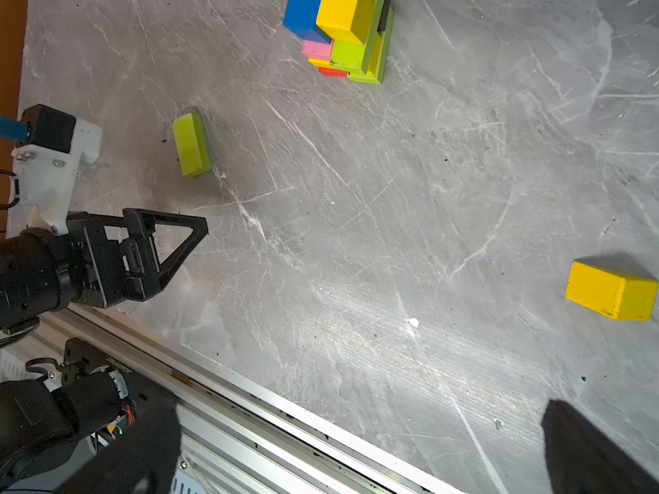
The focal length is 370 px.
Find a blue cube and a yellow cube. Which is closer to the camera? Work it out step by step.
Blue cube: at (303, 0), depth ≈ 28.1 cm
Yellow cube: at (615, 293), depth ≈ 25.3 cm
Depths: 25.3 < 28.1
Closer: yellow cube
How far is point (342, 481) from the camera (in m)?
0.370
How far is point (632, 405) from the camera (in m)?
0.274
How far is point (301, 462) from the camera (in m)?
0.384
